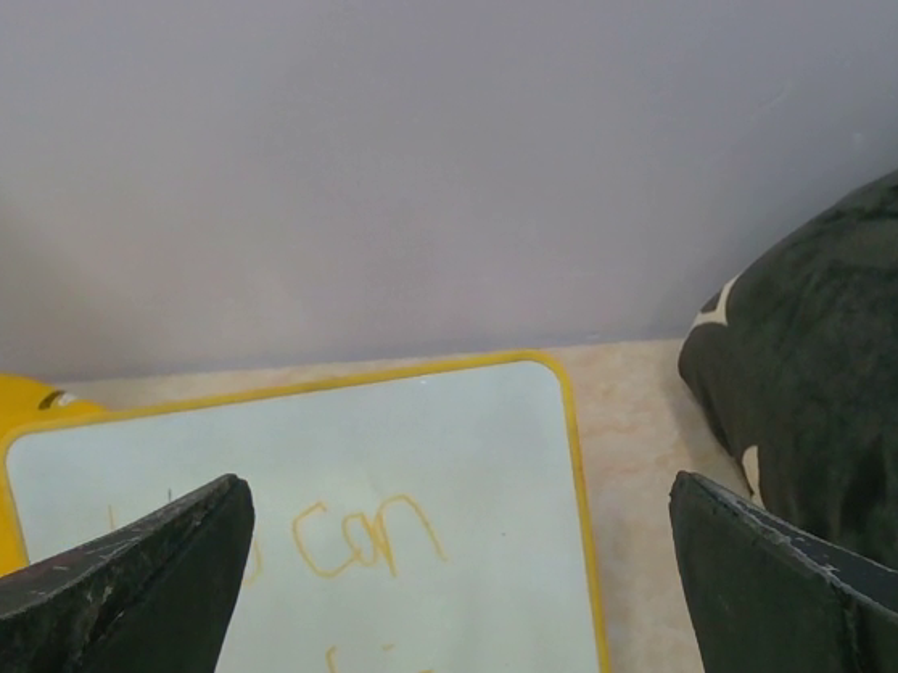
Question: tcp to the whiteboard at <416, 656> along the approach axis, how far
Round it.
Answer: 7 centimeters.

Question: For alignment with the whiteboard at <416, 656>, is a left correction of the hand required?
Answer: Yes.

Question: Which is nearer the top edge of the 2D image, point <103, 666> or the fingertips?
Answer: The fingertips.

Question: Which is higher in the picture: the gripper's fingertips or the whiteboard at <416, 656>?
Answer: The gripper's fingertips.

